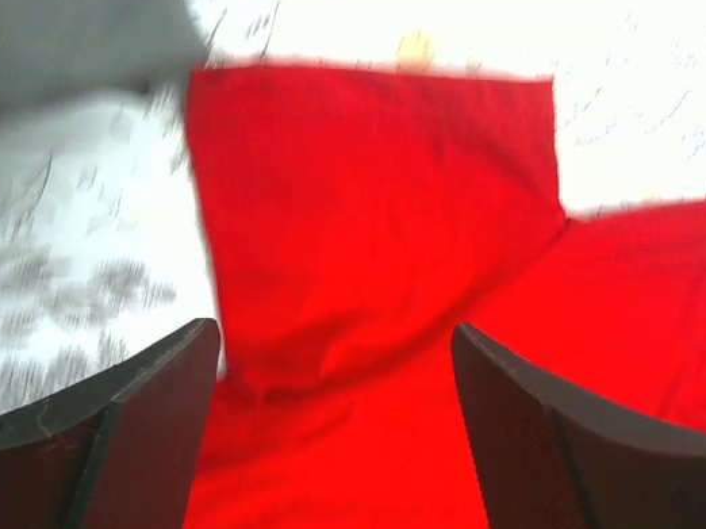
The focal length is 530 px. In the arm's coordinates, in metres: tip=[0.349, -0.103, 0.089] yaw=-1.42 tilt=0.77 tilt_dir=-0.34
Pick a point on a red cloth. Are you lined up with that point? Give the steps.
Red cloth: at (383, 210)
Spot straight below the gripper: (259, 278)
Gap right in the image ≈ 0.054 m
Gap up in the image ≈ 0.025 m
Image right, in the arm's axes = (cos(yaw), sin(yaw)) = (cos(-1.42), sin(-1.42)) = (0.150, -0.989)
Image up, in the arm's axes = (-sin(yaw), cos(yaw)) = (0.989, 0.150)
Move = gap right * image right + gap up * image up = 0.054 * (0.150, -0.989) + 0.025 * (0.989, 0.150) = (0.033, -0.050) m
Goal = tip + move = (0.349, -0.103) + (0.033, -0.050) = (0.382, -0.153) m
Length of the move = sqrt(0.033^2 + (-0.050)^2) = 0.060 m
Lined up (within 0.02 m)? 0.060 >= 0.02, so no
